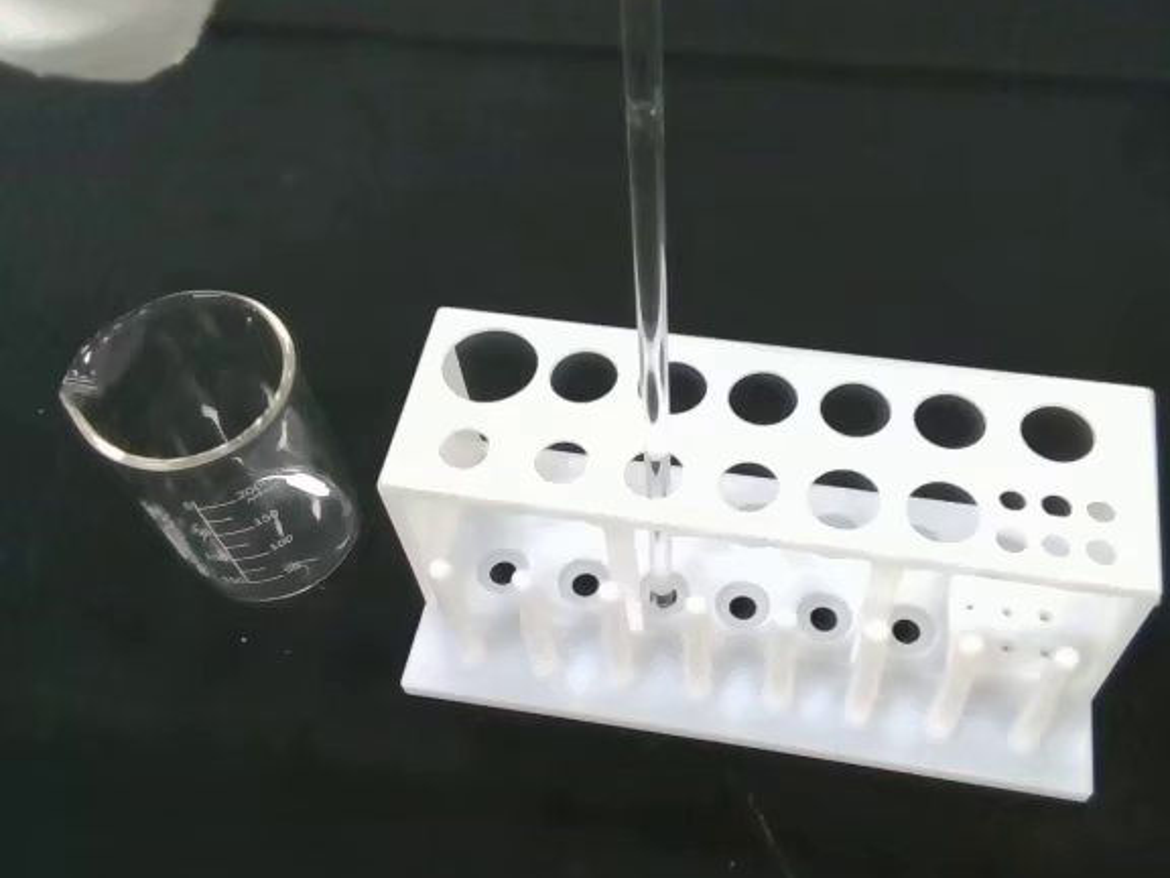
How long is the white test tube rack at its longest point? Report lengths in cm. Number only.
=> 22.5
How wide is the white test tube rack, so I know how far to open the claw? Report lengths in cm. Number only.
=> 13.1
